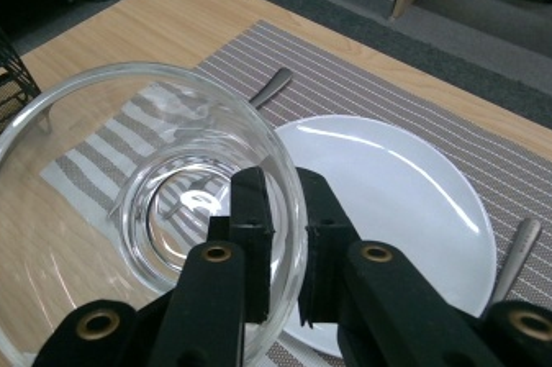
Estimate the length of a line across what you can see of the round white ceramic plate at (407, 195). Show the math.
True size ≈ 18.2 cm
Opposite edges: (301, 120), (495, 266)
Size in the image = √((495 − 301)² + (266 − 120)²) = 243 px
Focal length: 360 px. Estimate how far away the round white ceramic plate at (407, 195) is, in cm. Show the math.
Depth = focal length × true size ÷ size in the image = 360 × 18.2 ÷ 243 = 27.0 cm
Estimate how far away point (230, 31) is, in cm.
42.5
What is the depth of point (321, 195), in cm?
9.2
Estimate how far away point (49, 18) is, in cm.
135.8
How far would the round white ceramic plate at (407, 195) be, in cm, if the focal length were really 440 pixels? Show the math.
Depth = focal length × true size ÷ size in the image = 440 × 18.2 ÷ 243 = 33.0 cm
